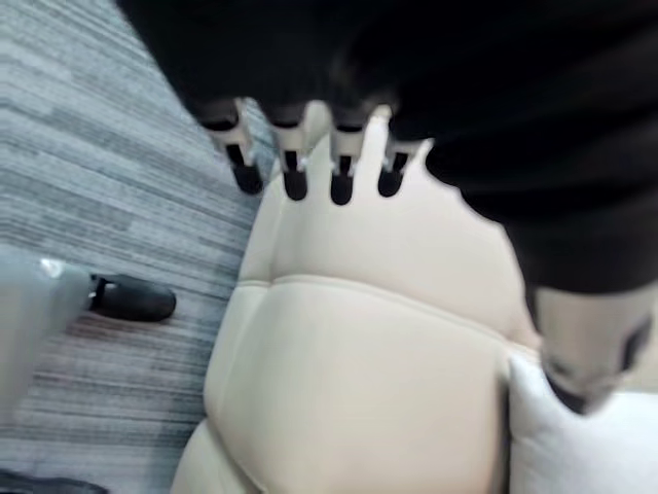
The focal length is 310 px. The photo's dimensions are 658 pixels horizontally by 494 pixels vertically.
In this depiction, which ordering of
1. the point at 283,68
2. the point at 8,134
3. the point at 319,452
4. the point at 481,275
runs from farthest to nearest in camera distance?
1. the point at 8,134
2. the point at 481,275
3. the point at 319,452
4. the point at 283,68

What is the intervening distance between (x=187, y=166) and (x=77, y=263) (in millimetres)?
233

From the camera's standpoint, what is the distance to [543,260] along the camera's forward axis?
87 millimetres

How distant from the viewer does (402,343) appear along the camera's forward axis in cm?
29.4

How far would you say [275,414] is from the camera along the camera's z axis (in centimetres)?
26.5

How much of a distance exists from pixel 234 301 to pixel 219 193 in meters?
0.231

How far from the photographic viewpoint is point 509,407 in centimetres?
37.1

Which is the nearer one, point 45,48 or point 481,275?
point 481,275

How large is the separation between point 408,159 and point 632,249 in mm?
85

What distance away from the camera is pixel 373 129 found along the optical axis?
31.6cm

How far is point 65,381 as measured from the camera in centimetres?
45.0

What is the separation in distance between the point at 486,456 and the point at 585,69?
41.0cm

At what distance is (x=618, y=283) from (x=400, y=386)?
232 millimetres

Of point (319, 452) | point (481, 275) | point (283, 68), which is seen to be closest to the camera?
point (283, 68)

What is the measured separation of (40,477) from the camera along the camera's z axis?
0.423 meters

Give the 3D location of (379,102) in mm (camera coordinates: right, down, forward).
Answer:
(10, -34, 67)

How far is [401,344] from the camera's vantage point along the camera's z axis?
293mm

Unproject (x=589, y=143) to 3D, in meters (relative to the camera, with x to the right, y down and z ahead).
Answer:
(0.047, -0.021, 0.056)

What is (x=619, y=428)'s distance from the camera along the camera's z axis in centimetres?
33.7

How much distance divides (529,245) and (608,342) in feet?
0.195

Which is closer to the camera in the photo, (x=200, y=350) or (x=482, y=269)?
(x=482, y=269)

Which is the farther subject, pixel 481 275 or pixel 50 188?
pixel 50 188

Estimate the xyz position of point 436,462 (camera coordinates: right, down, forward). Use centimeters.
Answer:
(9.9, 20.2, 30.3)
